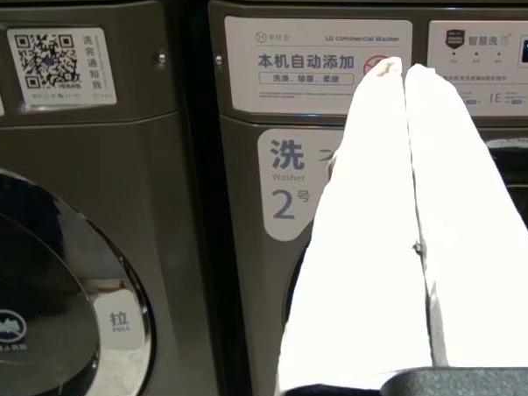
the white instruction label at (x=301, y=59) distance to camera (cm): 59
breadth of the square QR code sticker at (x=59, y=56) (cm): 10
range to the square QR code sticker at (x=59, y=56) (cm): 59
